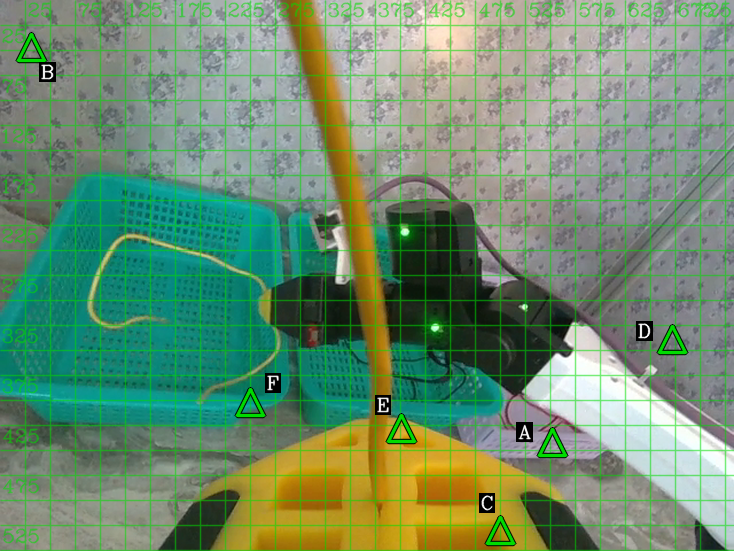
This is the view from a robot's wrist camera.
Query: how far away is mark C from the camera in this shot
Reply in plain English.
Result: Around 2.3 inches.
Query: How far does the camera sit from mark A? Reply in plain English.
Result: Roughly 23.8 inches.
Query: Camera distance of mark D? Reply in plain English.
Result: Maybe 34.9 inches.
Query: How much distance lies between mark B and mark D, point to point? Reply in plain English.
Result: Just about 44.5 inches.
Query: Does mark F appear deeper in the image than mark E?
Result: yes
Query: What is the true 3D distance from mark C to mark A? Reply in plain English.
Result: Close to 24.6 inches.
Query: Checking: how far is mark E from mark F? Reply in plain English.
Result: It's about 14.8 inches.
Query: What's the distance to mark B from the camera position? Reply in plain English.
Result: 20.6 inches.
